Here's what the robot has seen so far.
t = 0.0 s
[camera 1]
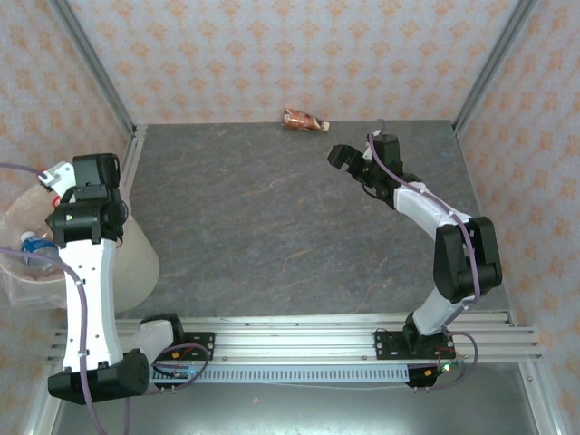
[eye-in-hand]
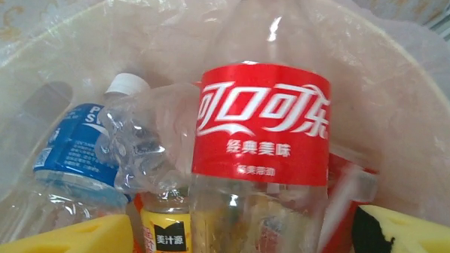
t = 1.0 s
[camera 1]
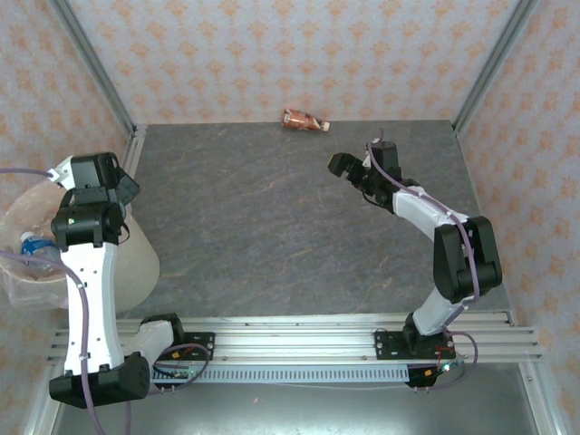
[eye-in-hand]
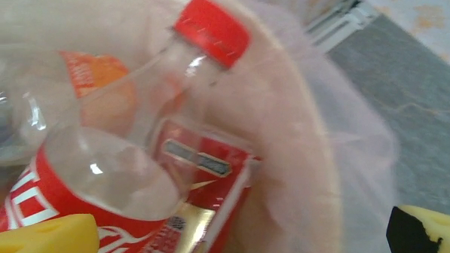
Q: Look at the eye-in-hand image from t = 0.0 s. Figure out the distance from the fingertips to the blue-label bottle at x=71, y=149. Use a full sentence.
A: Measured at the fingertips, my distance to the blue-label bottle at x=71, y=149 is 12.3 cm.
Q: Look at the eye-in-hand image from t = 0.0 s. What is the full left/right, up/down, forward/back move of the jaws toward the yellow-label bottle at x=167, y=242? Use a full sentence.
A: The arm brings its fingertips to the yellow-label bottle at x=167, y=242 by translating the gripper 5.0 cm left, 9.7 cm down and 7.3 cm forward.
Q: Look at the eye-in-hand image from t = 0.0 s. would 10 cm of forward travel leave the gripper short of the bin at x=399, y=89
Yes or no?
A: No.
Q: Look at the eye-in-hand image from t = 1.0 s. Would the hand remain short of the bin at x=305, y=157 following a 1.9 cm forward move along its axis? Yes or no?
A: Yes.
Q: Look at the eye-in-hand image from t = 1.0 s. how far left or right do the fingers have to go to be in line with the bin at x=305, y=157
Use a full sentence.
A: For the fingers to line up with the bin at x=305, y=157, the hand should shift 2.8 cm right.
